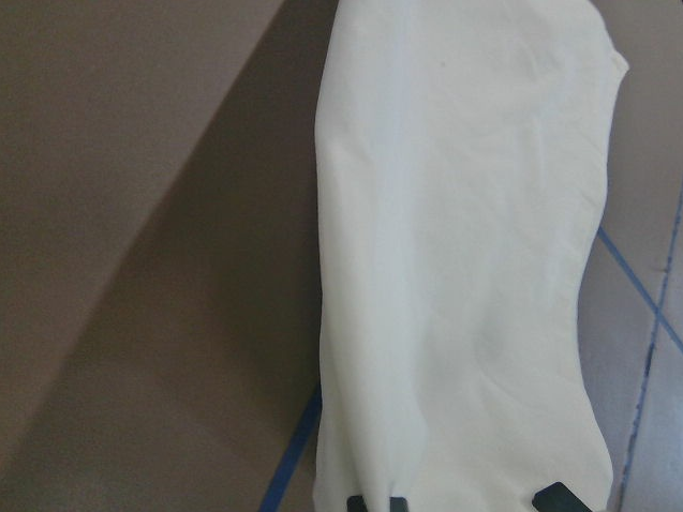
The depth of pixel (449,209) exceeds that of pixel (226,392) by 89 mm.
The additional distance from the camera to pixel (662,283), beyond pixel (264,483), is 331 mm.
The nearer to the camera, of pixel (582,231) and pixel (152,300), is pixel (152,300).
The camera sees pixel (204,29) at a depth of 227 mm.
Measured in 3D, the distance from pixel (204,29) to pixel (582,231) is 344 mm.
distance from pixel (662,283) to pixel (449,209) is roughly 394 mm
